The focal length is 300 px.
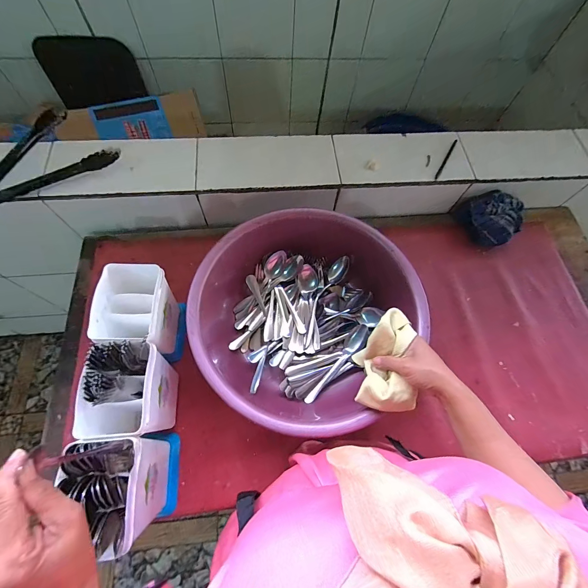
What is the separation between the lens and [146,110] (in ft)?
3.94

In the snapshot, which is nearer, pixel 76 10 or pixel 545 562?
pixel 545 562

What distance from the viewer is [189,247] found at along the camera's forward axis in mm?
691

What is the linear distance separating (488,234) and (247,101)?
128.5 centimetres

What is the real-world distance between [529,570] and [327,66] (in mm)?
1637

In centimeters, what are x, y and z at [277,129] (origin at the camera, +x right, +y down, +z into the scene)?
(-8.4, -85.4, 156.1)

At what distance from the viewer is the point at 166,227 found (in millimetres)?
713

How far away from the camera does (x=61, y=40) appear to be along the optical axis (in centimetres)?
116.9

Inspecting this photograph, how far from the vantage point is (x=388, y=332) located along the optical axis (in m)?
0.43

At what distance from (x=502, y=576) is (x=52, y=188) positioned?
81.6 cm

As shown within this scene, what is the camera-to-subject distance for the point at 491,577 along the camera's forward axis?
138 mm

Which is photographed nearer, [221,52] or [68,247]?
[68,247]

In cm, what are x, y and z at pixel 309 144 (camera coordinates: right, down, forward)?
(3.4, -33.3, 67.1)

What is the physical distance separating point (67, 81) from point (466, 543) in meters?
1.82

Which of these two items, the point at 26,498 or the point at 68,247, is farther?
the point at 68,247

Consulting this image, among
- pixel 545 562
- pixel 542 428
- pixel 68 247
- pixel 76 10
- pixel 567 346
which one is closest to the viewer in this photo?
pixel 545 562

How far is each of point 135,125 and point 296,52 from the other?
73.5cm

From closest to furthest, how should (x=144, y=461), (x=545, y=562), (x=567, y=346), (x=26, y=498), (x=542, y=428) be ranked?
(x=545, y=562) → (x=26, y=498) → (x=144, y=461) → (x=542, y=428) → (x=567, y=346)

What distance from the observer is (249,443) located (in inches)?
20.75

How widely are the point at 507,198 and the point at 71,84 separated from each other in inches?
65.98

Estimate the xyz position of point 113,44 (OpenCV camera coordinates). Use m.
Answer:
(-0.730, -1.008, 1.217)

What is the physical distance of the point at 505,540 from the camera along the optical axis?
14.9 cm

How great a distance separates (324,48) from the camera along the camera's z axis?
4.135 ft
